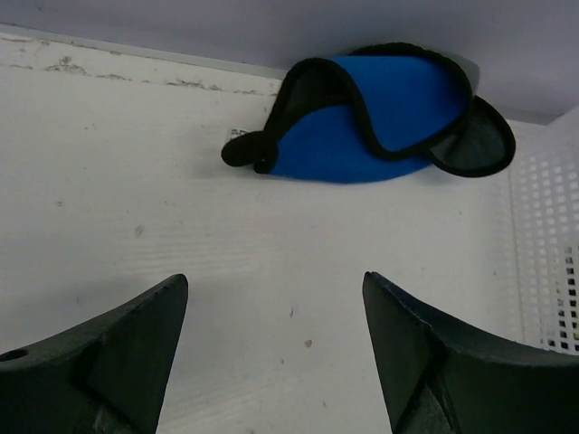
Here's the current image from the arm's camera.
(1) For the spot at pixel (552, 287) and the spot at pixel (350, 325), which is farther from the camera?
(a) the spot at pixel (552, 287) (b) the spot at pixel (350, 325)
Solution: (a) the spot at pixel (552, 287)
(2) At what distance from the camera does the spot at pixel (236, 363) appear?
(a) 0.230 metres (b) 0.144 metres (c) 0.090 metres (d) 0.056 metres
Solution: (a) 0.230 metres
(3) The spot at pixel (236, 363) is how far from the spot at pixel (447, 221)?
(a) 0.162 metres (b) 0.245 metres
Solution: (b) 0.245 metres
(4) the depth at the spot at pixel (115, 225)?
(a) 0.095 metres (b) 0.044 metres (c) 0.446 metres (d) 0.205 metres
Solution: (d) 0.205 metres
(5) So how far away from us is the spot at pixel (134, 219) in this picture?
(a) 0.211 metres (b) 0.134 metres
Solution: (a) 0.211 metres
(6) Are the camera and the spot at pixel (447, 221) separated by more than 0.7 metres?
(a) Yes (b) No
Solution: (b) No
